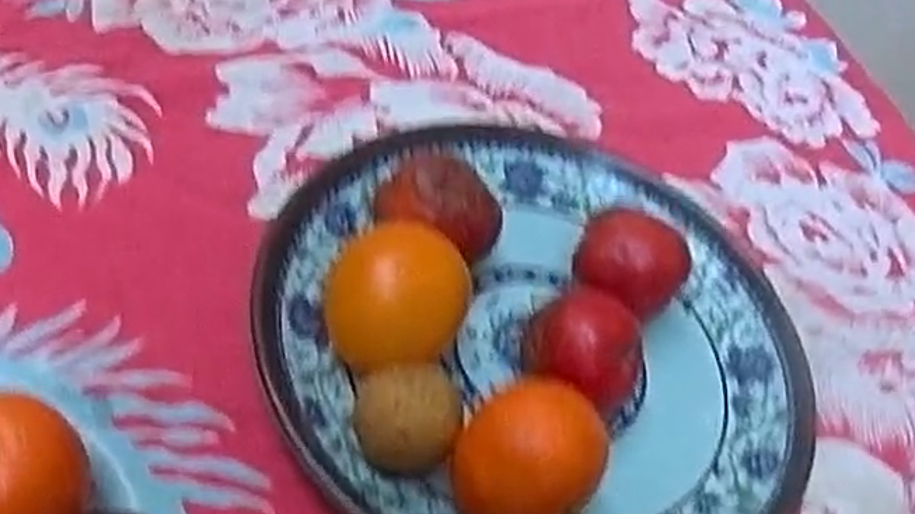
> If the wrist camera were rolled a half turn about its viewing axis before the shot, which side of the brown-yellow fruit at 408,413 would the wrinkled red fruit at 579,338 appear on, right or left?
left
> For a viewer looking at a mirror reflection of this photo, which item sits on the left-hand side, the wrinkled red fruit at 579,338 or the brown-yellow fruit at 408,413?
the wrinkled red fruit
